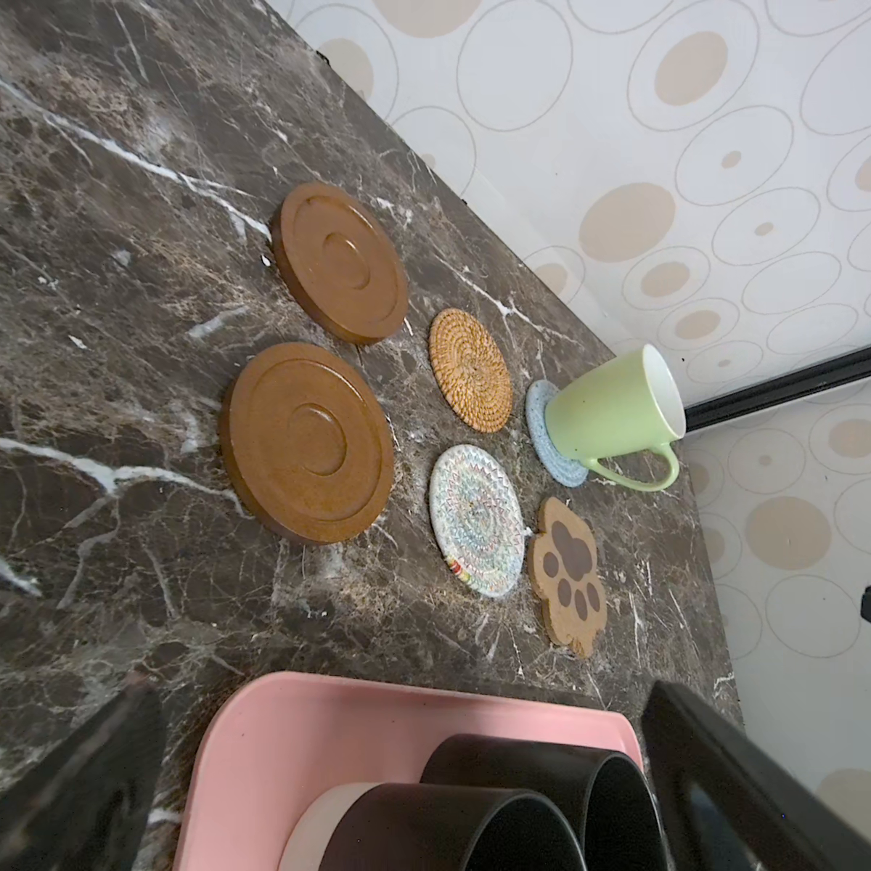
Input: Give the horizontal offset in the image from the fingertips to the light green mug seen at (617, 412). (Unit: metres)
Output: 0.187 metres right
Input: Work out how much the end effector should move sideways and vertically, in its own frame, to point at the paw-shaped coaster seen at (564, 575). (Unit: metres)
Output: 0.141 metres right, 0.203 metres down
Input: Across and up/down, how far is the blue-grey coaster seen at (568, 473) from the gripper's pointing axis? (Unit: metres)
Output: 0.165 metres right, 0.158 metres down
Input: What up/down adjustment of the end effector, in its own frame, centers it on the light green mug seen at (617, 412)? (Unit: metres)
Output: 0.084 metres down
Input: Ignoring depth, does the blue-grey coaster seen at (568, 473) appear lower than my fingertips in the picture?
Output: no
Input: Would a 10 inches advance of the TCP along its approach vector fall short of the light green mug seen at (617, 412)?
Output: yes
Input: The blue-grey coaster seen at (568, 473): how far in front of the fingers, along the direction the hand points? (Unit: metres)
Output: 0.350 metres
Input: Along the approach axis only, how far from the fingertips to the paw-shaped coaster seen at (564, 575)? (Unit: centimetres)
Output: 26.4 centimetres
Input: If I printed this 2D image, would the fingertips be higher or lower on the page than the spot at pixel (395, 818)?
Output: higher
